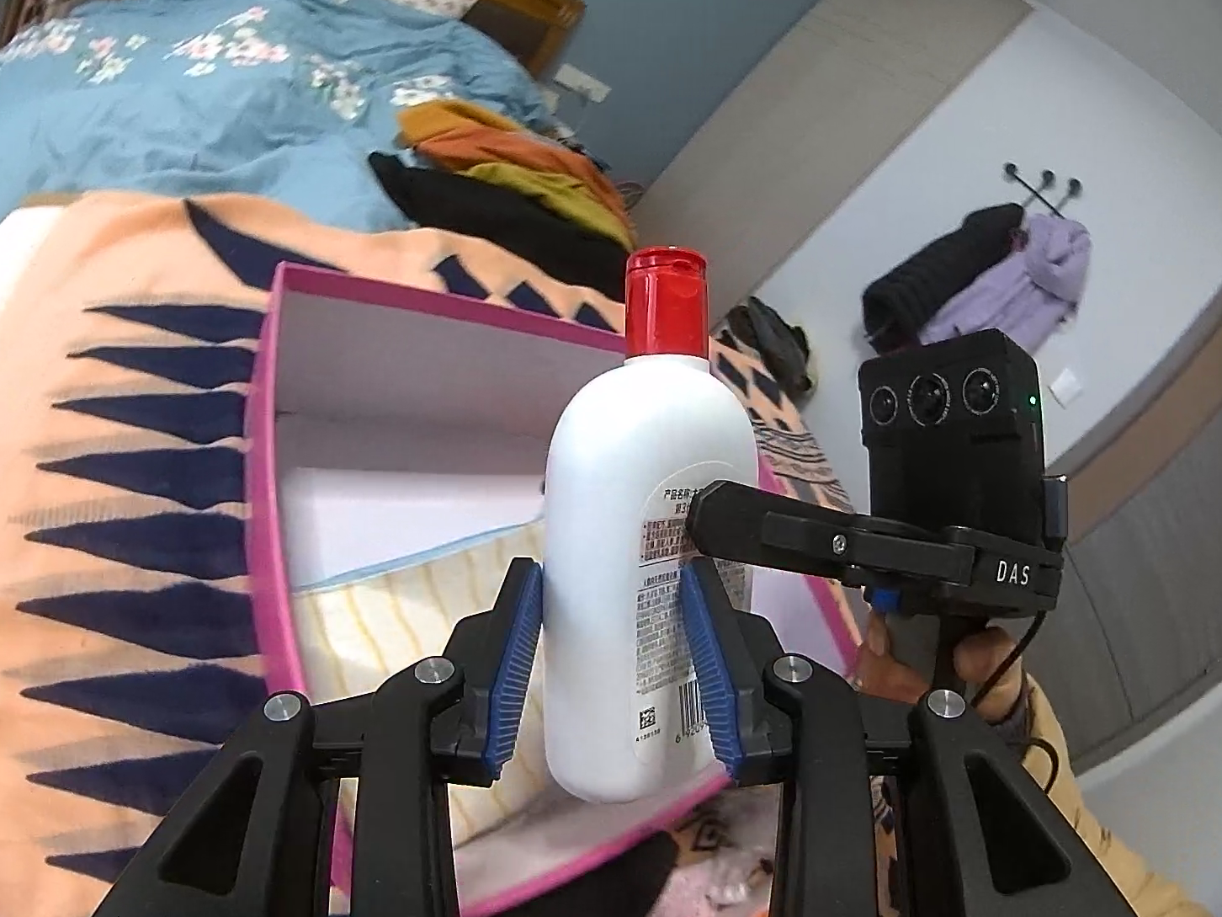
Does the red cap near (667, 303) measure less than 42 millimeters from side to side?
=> yes
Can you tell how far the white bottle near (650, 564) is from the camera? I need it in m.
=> Maybe 0.12 meters.
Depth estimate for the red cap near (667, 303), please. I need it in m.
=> The red cap near (667, 303) sits about 0.13 meters away.
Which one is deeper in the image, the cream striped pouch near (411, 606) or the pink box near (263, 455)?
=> The cream striped pouch.
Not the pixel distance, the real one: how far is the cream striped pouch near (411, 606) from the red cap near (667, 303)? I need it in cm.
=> roughly 18 centimeters
